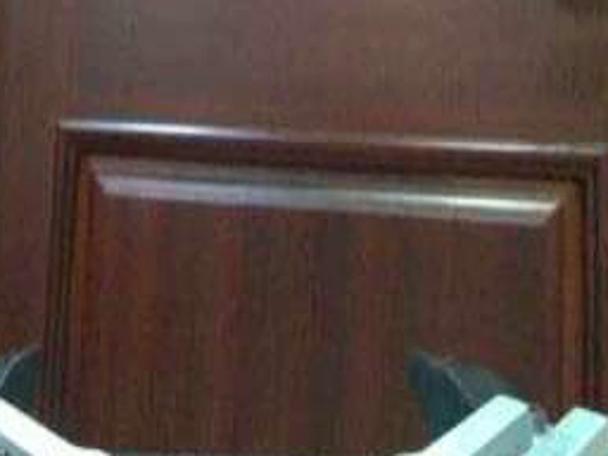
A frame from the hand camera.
Q1. does the point at (70, 43) sit further than 40 cm away from the lens
A1. Yes

Q2. What's the depth to the point at (41, 181)? Use cm. Just the number.
A2. 65.5

Q3. What's the distance to the point at (174, 24) from the camera position? Use cm. Just the number.
A3. 65.7

Q4. I'd like the distance from the camera to the point at (393, 77). Use cm. Just the number.
A4. 64.4

